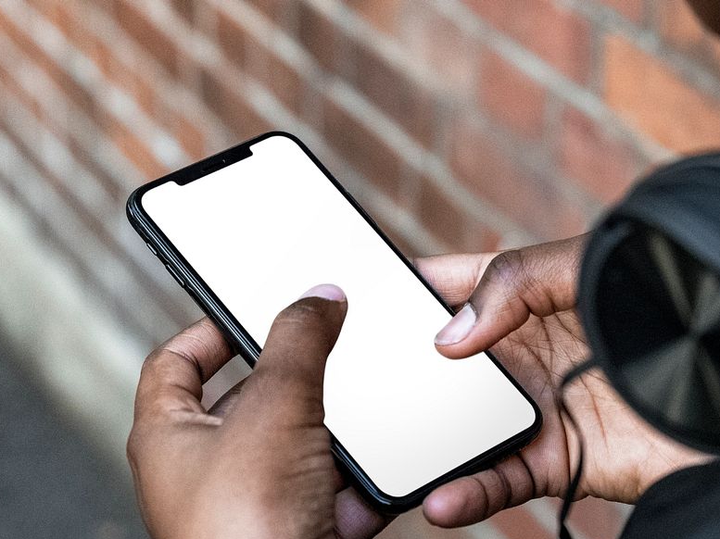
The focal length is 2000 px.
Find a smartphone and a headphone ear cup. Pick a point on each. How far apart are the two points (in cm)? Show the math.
Smartphone: at (385, 327), depth ≈ 73.7 cm
Headphone ear cup: at (705, 298), depth ≈ 48.7 cm
Gap across the image ≈ 8.3 cm
Depth gap = 73.7 − 48.7 = 25.0 cm
Total distance = √(gap across the image² + depth gap²) = √(8.3² + 25.0²) = 26.3 cm
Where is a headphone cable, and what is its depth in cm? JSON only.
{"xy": [577, 471], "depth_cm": 59.4}
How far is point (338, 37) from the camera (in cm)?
89.4
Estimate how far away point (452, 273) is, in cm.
75.0
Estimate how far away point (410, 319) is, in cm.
73.7
